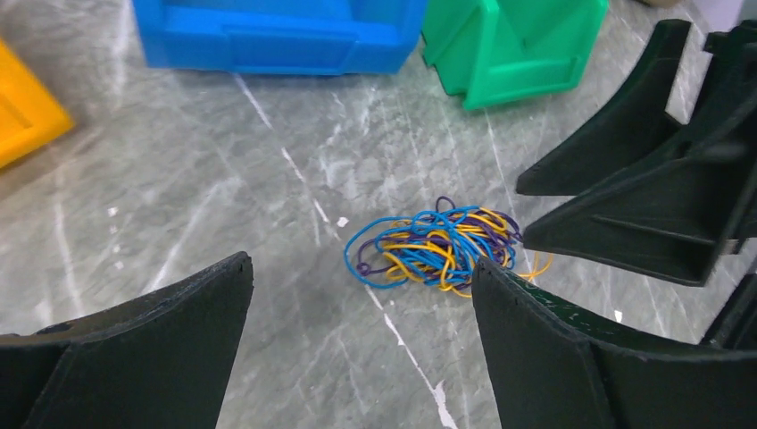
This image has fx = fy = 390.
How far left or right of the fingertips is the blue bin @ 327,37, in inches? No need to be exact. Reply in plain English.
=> The TCP must translate sideways to align with the blue bin @ 327,37, by 1in to the left.
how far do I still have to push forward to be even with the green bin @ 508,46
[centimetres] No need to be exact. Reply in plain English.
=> For the fingertips to be even with the green bin @ 508,46, the arm must advance 26cm.
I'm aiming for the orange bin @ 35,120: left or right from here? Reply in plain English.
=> Relative to my fingers, the orange bin @ 35,120 is on my left.
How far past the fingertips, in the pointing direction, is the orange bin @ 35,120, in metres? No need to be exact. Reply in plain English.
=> Projected onto the approach axis, the distance from the fingertips to the orange bin @ 35,120 comes to 0.06m.
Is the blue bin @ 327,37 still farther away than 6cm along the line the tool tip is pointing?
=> yes
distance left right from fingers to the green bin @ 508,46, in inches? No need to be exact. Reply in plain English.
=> The left-right offset of the green bin @ 508,46 with respect to the end effector is 5in to the right.
